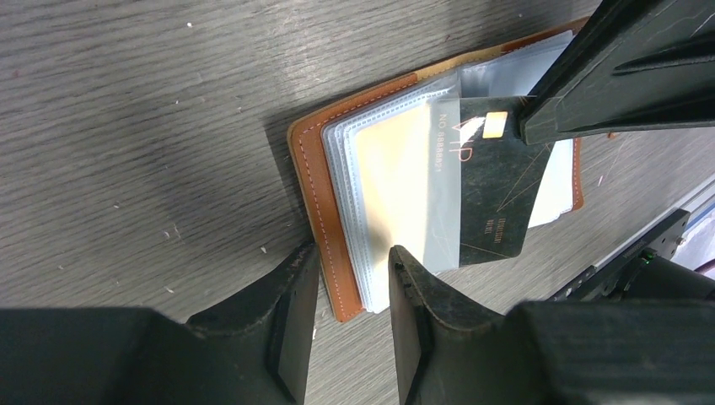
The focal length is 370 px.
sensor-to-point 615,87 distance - 4.8 inches
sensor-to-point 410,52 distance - 5.4 inches
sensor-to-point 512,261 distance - 9.6 inches
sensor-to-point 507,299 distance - 10.4 inches
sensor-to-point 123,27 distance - 3.6 inches
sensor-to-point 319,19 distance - 4.5 inches
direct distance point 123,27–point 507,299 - 10.5 inches
